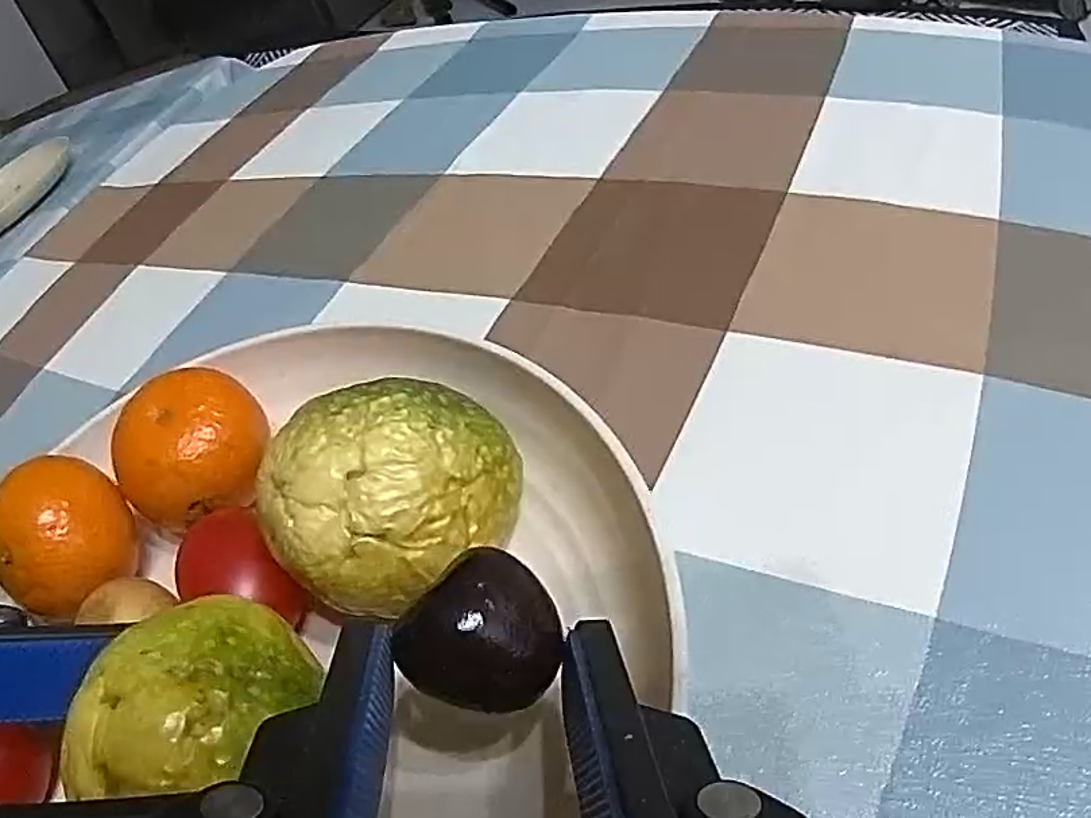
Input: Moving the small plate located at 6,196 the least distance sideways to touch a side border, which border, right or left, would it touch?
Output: left
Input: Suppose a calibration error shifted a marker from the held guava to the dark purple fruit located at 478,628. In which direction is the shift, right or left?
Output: right
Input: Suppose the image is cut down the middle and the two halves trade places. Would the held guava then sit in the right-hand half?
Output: yes
